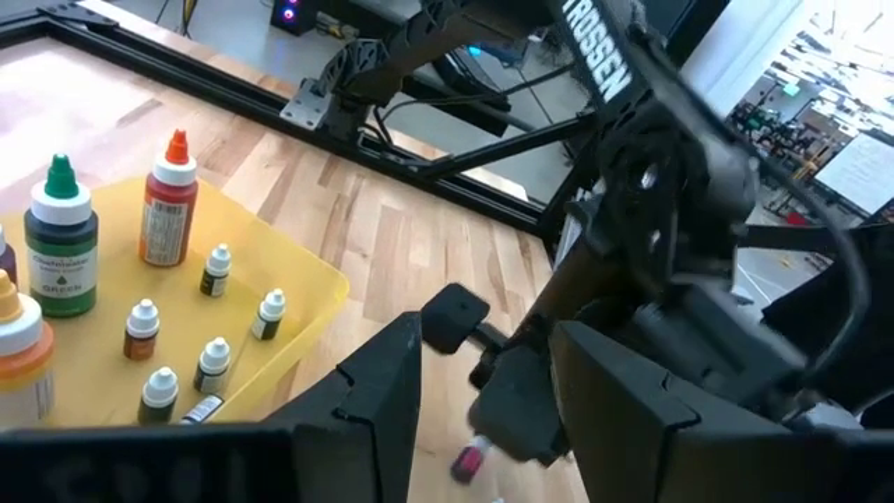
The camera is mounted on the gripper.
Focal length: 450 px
> Which side would I find the dark food coloring bottle at (60, 217) on relative to my fingers, left or right? Tell me briefly.
Looks like left.
> Would the dark food coloring bottle at (60, 217) remain out ahead of the end effector after it moves 79 mm forward? Reply YES or NO.
YES
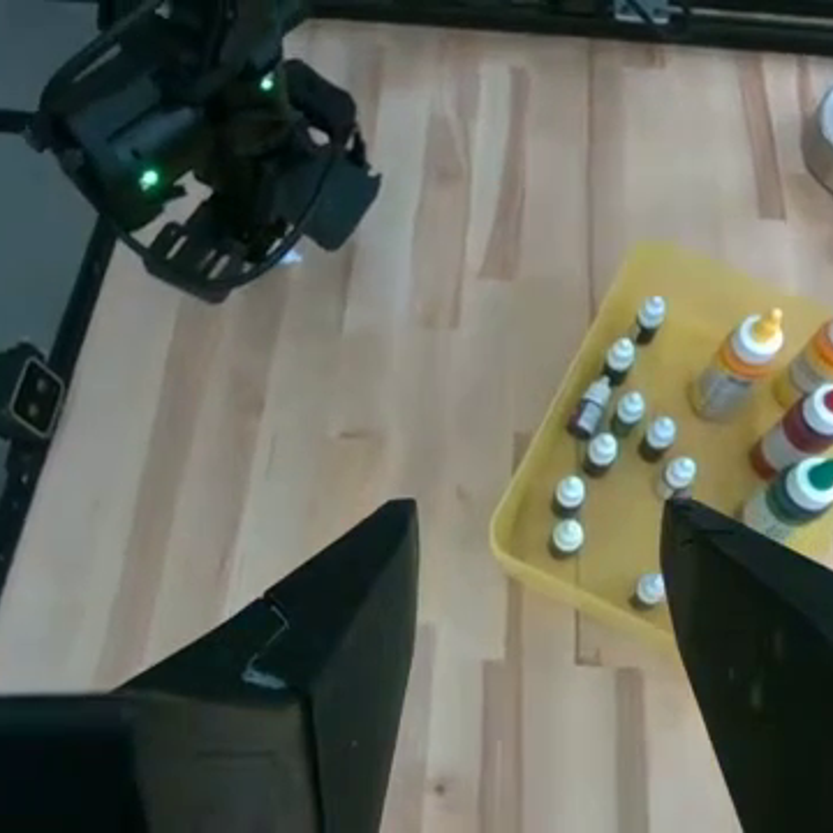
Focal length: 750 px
> Which side would I find the white cap at (572, 487) on relative to my fingers, left or right? Tell me briefly.
Looks like right.
> Would the white cap at (572, 487) remain out ahead of the end effector after it moves 700 mm forward? Reply YES or NO.
NO
